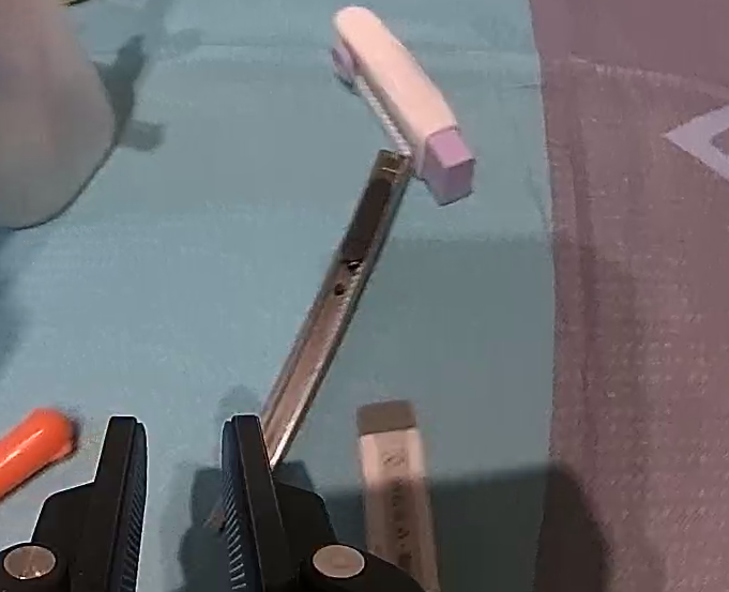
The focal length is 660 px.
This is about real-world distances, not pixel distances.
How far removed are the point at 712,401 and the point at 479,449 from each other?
7.5cm

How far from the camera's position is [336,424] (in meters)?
0.176

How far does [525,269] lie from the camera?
0.197 metres

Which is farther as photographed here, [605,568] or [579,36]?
[579,36]

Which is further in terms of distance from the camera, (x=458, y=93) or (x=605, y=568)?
(x=458, y=93)

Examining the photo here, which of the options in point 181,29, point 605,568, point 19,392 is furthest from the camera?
point 181,29

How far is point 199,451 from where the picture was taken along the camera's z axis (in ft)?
0.563

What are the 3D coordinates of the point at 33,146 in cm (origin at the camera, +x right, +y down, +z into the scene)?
(-10.1, -4.7, 18.1)

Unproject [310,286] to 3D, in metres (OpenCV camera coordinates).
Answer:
(-0.016, -0.003, 0.195)

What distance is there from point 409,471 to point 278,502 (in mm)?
70

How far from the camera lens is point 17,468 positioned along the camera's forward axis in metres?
0.159

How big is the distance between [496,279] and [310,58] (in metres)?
0.111

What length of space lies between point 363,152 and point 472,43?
0.069 meters

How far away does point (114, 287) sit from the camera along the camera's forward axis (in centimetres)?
19.5

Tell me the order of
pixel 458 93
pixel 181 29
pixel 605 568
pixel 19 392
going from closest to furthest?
pixel 605 568 < pixel 19 392 < pixel 458 93 < pixel 181 29

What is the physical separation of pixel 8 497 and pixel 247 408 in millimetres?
75

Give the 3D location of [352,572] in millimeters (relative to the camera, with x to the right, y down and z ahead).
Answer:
(0, 35, 80)

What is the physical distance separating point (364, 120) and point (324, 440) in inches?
4.38

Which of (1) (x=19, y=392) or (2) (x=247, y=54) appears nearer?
(1) (x=19, y=392)

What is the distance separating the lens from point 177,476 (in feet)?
0.551

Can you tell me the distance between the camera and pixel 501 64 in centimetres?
23.4

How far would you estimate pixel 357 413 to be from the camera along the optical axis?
6.97 inches

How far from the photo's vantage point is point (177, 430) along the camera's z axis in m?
0.174
